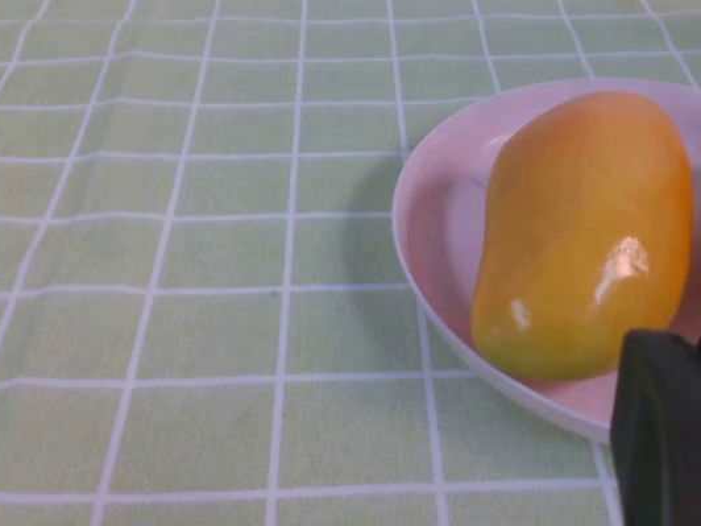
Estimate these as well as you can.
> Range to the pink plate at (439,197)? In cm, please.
32.4 centimetres
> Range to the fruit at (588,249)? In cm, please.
23.0 centimetres
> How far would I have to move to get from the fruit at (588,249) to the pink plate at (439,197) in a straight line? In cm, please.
10.3 centimetres
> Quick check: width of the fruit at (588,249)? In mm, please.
62 millimetres
